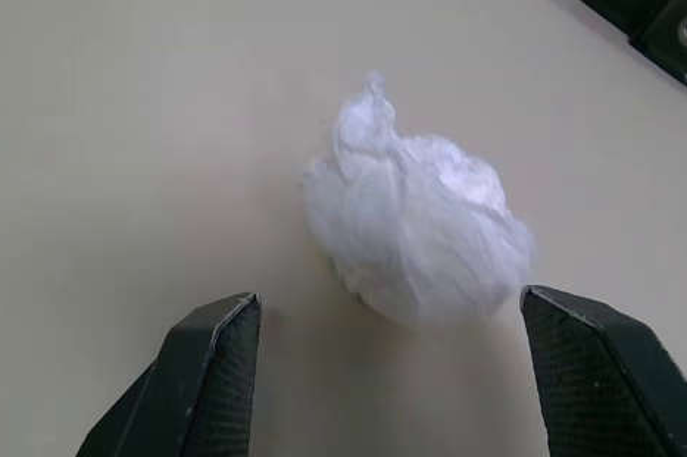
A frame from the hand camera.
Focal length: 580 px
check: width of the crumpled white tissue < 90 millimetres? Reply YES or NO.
YES
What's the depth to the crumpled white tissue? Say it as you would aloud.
one hundred two millimetres
